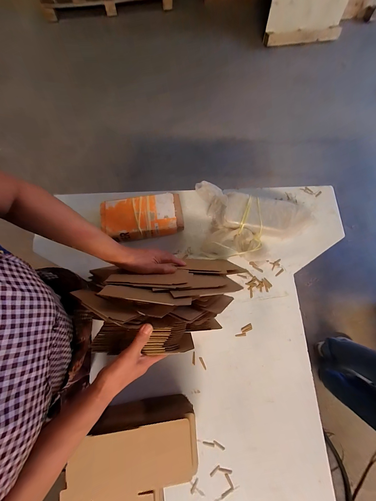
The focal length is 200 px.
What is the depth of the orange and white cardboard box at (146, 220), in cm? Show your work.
Opposite edges: (100, 224), (182, 211)
Actual size ≈ 25.6 cm
Size in pixels = √((182 - 100)² + (224 - 211)²) = 83 px
Distance = focal length · actual size / size in pixels = 200 · 25.6 / 83 = 61.7 cm
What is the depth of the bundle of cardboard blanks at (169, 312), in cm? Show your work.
Opposite edges: (76, 290), (244, 273)
Actual size ≈ 35.7 cm
Size in pixels = √((244 - 76)² + (290 - 273)²) = 169 px
Distance = focal length · actual size / size in pixels = 200 · 35.7 / 169 = 42.2 cm
